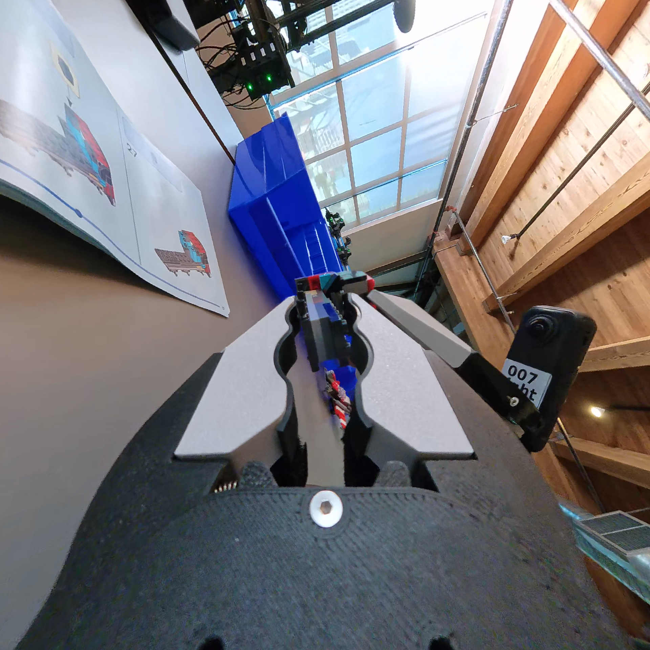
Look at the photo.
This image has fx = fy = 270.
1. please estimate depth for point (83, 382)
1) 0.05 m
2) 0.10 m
2) 0.10 m
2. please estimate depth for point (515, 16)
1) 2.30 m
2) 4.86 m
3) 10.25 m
1) 2.30 m
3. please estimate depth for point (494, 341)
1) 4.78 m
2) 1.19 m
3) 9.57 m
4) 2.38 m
1) 4.78 m
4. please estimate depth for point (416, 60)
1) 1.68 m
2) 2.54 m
2) 2.54 m
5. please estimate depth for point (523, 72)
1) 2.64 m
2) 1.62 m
1) 2.64 m
